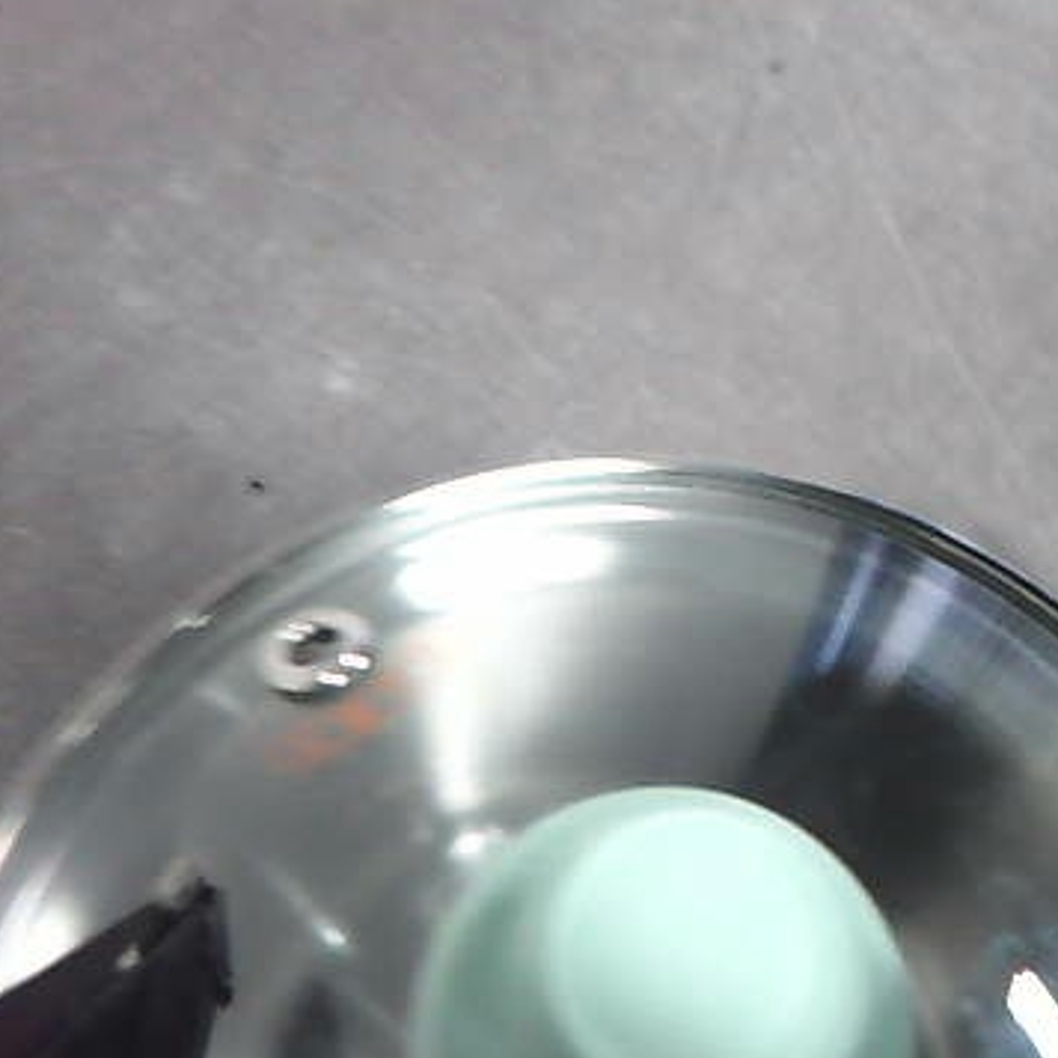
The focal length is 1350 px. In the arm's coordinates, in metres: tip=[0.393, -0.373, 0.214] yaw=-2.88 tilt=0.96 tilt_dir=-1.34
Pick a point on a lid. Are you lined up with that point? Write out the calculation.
Lid: pixel (503, 649)
Where the gripper would land if it went straight down: (678, 916)
Gap right in the image ≈ -0.021 m
Gap up in the image ≈ 0.051 m
Image right, in the arm's axes = (cos(yaw), sin(yaw)) = (cos(-2.88), sin(-2.88)) = (-0.966, -0.259)
Image up, in the arm's axes = (-sin(yaw), cos(yaw)) = (0.259, -0.966)
Move = gap right * image right + gap up * image up = -0.021 * (-0.966, -0.259) + 0.051 * (0.259, -0.966) = (0.033, -0.044) m
Target = tip + move = (0.393, -0.373) + (0.033, -0.044) = (0.426, -0.417) m
Distance to move = sqrt(0.033^2 + (-0.044)^2) = 0.055 m
Lined up (within 0.02 m)? 0.055 >= 0.02, so no
